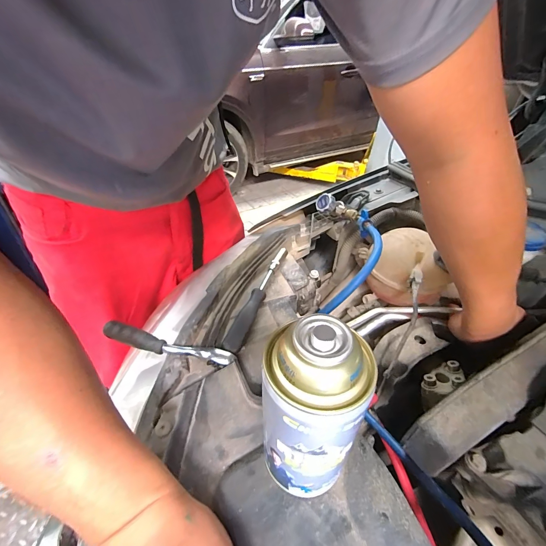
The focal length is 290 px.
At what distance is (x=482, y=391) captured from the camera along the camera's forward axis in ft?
0.91

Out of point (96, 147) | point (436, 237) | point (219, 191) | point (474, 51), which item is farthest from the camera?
point (219, 191)

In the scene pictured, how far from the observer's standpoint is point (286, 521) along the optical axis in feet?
0.68

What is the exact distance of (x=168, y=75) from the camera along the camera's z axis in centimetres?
19.3

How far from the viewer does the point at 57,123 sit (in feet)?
0.66

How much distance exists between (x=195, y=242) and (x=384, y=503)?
1.457ft

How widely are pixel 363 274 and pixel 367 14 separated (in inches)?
9.62

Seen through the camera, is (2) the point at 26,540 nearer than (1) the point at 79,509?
No

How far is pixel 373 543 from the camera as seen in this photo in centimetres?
19.7

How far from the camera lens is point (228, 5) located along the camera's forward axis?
17.8 centimetres

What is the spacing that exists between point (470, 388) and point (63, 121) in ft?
1.33

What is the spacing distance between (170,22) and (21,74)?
3.66 inches

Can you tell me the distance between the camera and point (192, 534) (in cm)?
17.3

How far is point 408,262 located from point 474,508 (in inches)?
11.39

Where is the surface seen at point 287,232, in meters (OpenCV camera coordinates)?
(0.025, -0.068, 0.493)

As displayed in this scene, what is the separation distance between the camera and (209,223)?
53.1 centimetres

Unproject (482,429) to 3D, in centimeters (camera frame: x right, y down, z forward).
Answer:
(18.7, 14.0, 26.1)

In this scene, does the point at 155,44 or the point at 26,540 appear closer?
the point at 155,44

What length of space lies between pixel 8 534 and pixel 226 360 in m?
0.99

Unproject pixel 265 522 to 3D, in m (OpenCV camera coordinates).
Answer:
(-0.005, 0.177, 0.207)

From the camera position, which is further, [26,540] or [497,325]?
[26,540]

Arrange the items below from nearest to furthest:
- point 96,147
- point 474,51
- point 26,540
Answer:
1. point 474,51
2. point 96,147
3. point 26,540

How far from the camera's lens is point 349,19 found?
0.20 meters
